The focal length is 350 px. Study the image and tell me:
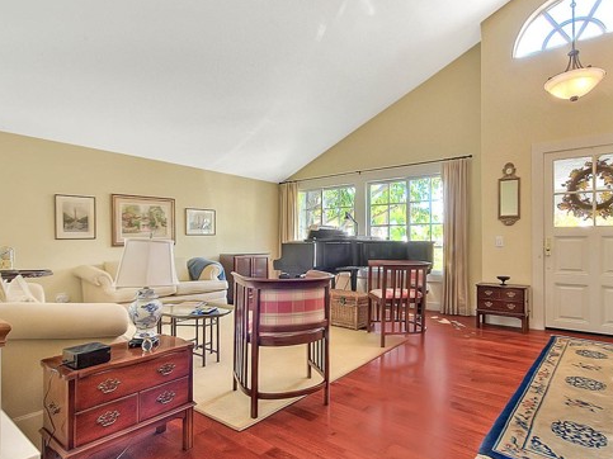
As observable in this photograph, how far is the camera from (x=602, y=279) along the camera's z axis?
3711 mm

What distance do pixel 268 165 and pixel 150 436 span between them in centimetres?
553

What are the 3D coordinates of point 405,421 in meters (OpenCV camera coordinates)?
(0.62, 1.19, 2.07)

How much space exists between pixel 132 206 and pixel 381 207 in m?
4.06

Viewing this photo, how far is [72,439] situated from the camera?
153 centimetres

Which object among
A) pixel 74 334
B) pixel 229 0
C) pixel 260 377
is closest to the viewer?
pixel 74 334

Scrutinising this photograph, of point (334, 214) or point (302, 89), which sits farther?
point (334, 214)

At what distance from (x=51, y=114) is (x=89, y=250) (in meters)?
1.86

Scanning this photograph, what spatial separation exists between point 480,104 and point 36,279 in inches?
261

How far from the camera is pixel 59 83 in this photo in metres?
4.05

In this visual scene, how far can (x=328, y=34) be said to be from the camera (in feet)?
13.7

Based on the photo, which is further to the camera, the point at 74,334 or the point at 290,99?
the point at 290,99

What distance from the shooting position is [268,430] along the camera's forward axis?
2.07 meters

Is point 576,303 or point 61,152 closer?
point 576,303

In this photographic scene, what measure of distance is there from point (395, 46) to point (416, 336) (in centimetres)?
374

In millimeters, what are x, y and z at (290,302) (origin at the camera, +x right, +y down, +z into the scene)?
(-96, 471, 2248)

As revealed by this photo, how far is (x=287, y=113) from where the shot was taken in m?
5.52

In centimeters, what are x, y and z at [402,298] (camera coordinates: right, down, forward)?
(110, 78, 382)

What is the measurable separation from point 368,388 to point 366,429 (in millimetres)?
586

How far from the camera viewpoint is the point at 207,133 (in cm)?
560

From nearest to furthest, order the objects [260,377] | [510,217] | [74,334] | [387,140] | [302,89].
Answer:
1. [74,334]
2. [260,377]
3. [510,217]
4. [302,89]
5. [387,140]

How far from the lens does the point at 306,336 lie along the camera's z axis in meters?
2.29

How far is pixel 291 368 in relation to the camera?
9.97 ft
